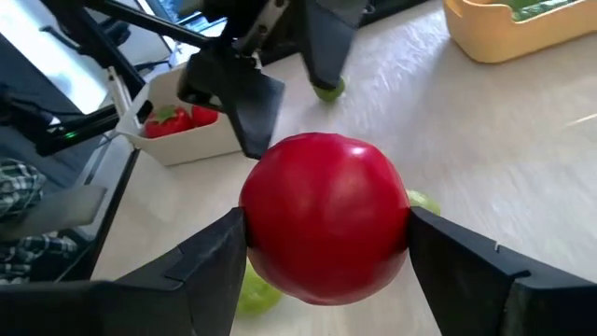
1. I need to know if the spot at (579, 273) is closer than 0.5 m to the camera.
Yes
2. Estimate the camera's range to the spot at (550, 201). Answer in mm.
Looks like 240 mm.
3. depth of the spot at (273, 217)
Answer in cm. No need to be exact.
Somewhere near 10 cm.
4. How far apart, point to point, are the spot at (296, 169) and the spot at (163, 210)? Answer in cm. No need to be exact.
Estimated: 35 cm.
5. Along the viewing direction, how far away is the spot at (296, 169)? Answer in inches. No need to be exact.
I'd estimate 4 in.
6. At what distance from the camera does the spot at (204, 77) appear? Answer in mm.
189 mm or so.
